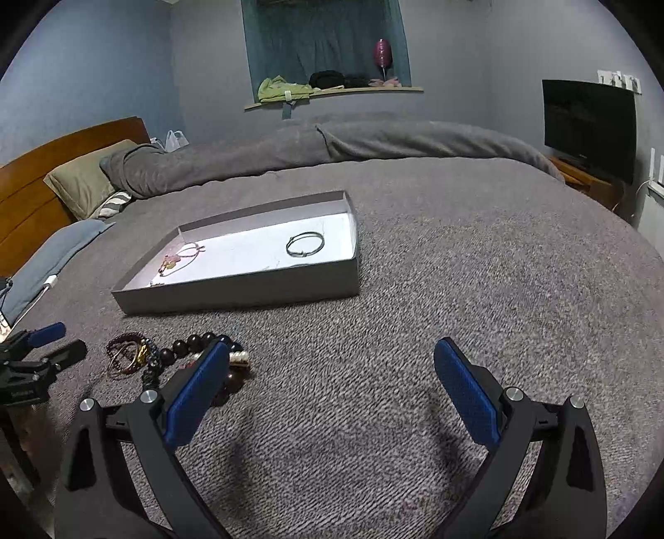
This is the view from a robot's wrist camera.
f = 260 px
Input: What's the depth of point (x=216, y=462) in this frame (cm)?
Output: 10.5 centimeters from the camera.
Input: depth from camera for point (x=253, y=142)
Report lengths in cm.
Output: Maybe 80.6 centimeters.
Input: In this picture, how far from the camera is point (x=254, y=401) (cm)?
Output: Looks like 13.8 centimeters.
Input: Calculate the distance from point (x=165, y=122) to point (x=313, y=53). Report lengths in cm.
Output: Somewhere around 169.3 centimeters.
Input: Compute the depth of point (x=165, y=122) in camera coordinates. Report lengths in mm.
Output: 1631 millimeters or so.
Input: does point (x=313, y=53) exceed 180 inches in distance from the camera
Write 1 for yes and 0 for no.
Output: 0
